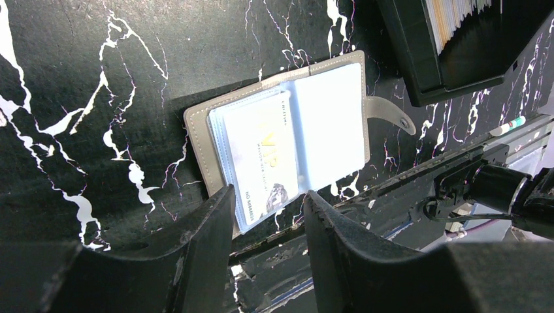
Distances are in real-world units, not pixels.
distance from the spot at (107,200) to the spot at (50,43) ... 8.7 cm
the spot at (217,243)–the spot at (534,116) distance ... 64.5 cm
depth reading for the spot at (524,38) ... 24.0 cm
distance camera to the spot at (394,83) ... 27.3 cm
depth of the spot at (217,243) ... 10.4 cm
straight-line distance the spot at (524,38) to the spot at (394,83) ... 10.9 cm
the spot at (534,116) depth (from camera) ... 50.5 cm
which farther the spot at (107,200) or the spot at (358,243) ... the spot at (107,200)
